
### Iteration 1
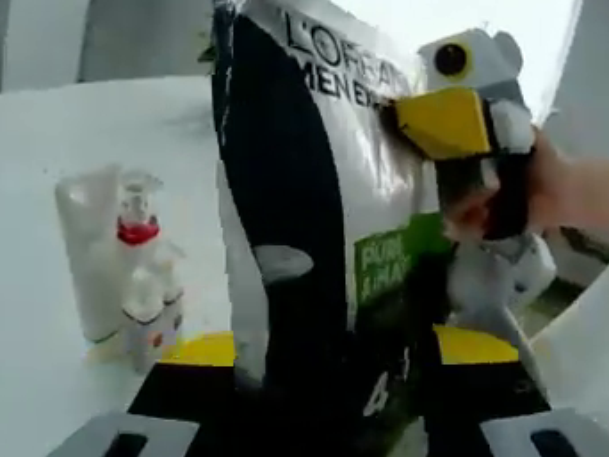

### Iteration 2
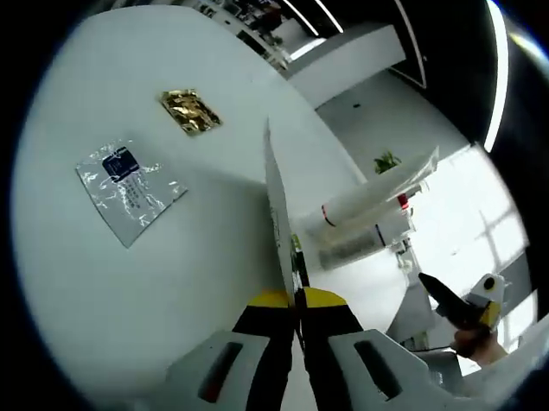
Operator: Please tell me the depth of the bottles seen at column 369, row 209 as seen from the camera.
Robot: 18.6 cm.
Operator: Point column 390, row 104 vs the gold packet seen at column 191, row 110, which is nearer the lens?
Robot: The gold packet seen at column 191, row 110.
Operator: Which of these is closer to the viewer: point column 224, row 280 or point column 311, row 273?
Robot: Point column 224, row 280.
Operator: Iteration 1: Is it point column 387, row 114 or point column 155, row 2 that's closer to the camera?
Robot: Point column 387, row 114.
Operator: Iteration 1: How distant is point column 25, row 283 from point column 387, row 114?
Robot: 43.5 cm.
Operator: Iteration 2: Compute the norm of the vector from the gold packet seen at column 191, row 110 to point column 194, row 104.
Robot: 1.4 cm.
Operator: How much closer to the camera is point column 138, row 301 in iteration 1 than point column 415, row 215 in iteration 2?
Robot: 156.5 cm.
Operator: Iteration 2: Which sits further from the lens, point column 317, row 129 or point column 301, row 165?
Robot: Point column 317, row 129.
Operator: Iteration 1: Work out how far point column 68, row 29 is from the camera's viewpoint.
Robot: 211.6 cm.
